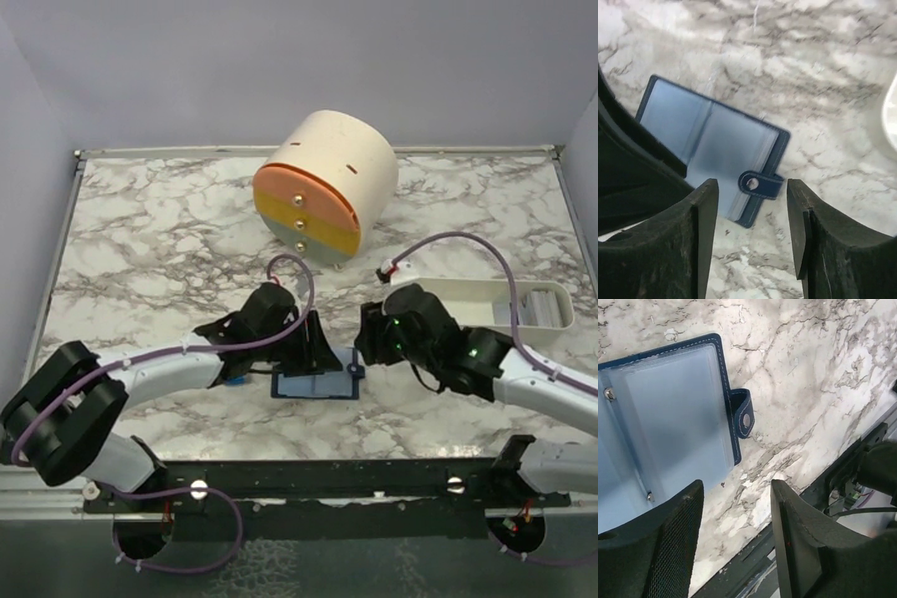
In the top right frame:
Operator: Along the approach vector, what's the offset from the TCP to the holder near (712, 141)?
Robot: Roughly 96 mm.
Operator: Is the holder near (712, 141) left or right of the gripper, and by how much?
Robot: Just about 44 mm left.
